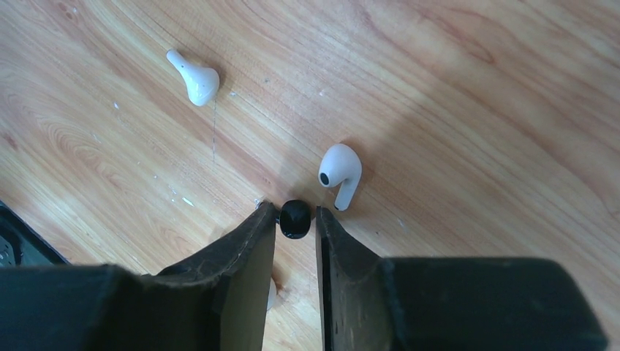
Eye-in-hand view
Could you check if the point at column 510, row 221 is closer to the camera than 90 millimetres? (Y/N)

N

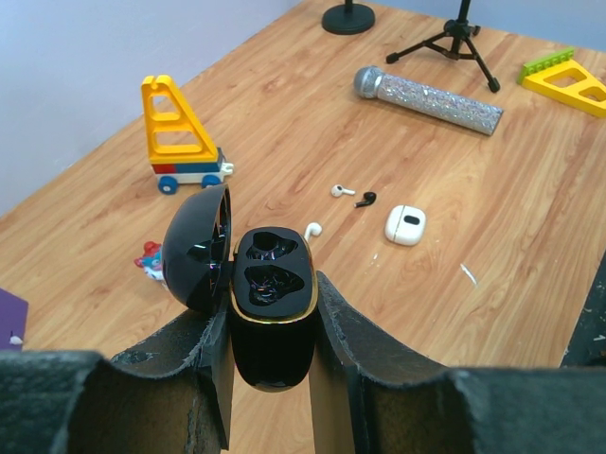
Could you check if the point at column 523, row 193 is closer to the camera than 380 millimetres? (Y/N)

N

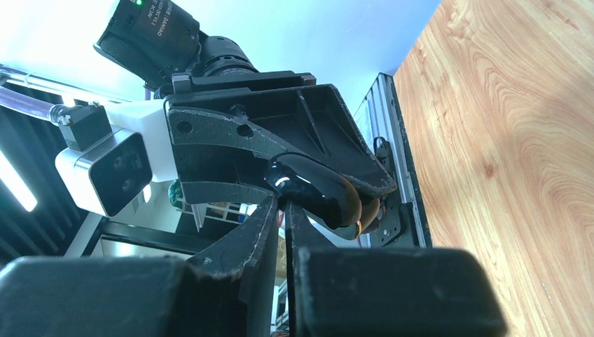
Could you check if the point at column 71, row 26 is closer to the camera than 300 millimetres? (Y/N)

N

